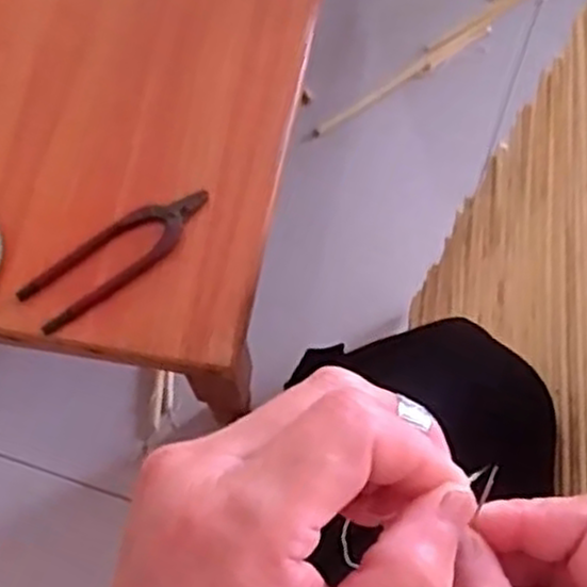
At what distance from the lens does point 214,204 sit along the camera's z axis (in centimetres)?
64.3

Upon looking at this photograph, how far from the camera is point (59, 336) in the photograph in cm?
60.8

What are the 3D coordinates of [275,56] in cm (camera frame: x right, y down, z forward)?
(-1.2, -18.5, 69.0)

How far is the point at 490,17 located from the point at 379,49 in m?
0.158

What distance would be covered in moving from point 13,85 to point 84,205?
12.8 cm

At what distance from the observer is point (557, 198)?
523 mm

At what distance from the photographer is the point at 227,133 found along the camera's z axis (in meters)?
0.678

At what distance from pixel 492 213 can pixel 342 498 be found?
1.658 feet

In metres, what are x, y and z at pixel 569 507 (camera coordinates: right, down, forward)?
(0.072, 0.056, 0.203)

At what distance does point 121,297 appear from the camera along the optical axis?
61.9cm

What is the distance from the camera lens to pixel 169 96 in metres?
0.701

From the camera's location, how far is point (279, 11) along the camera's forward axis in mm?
711

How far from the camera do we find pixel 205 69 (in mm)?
705

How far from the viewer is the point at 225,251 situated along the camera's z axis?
0.629 meters

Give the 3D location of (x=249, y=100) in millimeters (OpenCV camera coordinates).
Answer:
(-32, -150, 685)

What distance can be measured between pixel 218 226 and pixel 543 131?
247 millimetres

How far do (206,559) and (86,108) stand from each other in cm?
59.1

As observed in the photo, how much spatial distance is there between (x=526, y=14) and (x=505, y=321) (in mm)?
580
